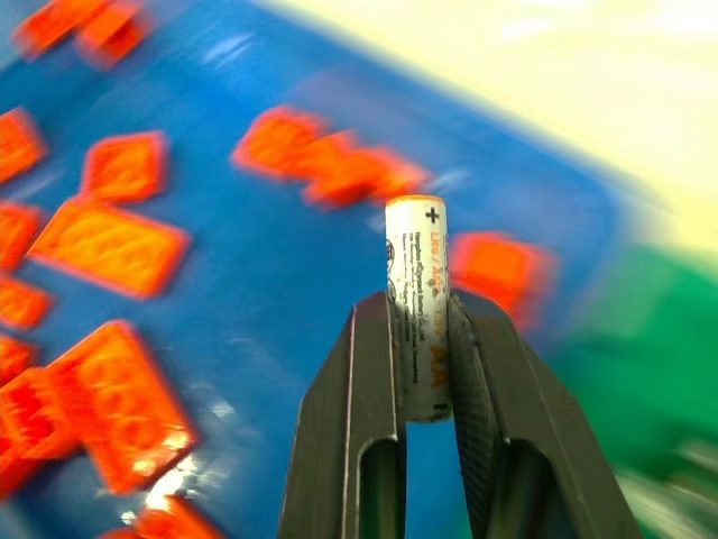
> How far back from the lens is the battery?
8.9 centimetres
> I want to know how far point column 438, row 363 is from the camera.
8.5 centimetres
